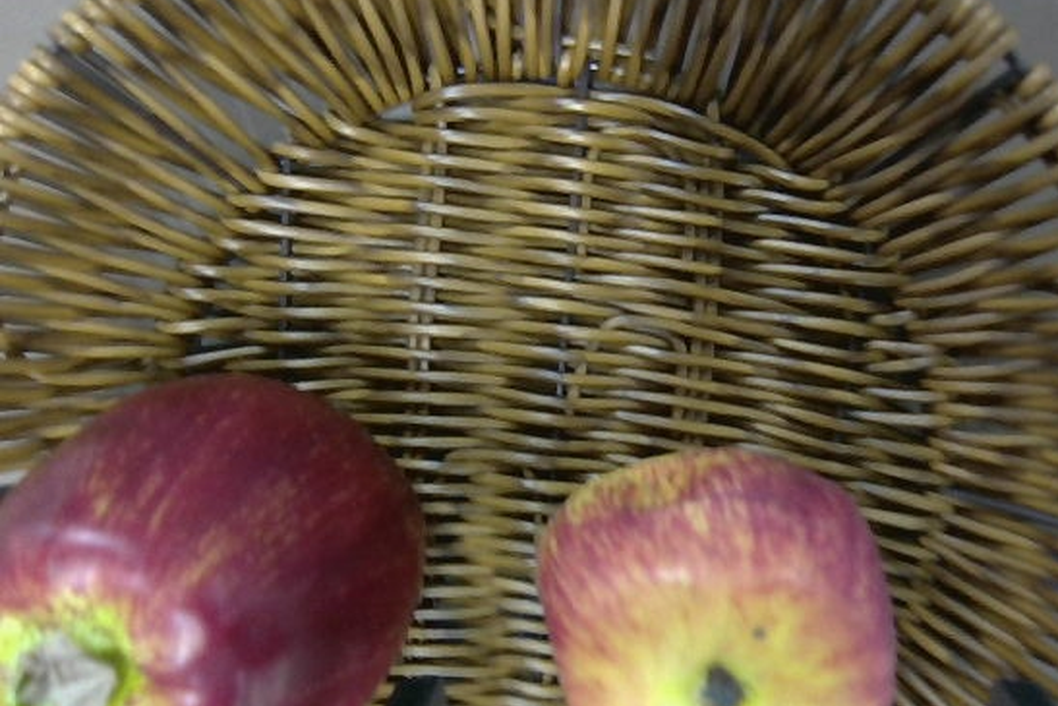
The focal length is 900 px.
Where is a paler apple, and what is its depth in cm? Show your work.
Location: (716, 635)
Opposite edges: (557, 672), (888, 598)
Apparent span = √((888 − 557)² + (672 − 598)²) = 339 px
Real span ≈ 5.8 cm
Distance from the camera = focal length × real span ÷ apparent span = 900 × 5.8 ÷ 339 = 15.4 cm
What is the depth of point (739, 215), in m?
0.200
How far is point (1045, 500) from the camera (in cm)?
19.4
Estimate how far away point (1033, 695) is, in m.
0.136
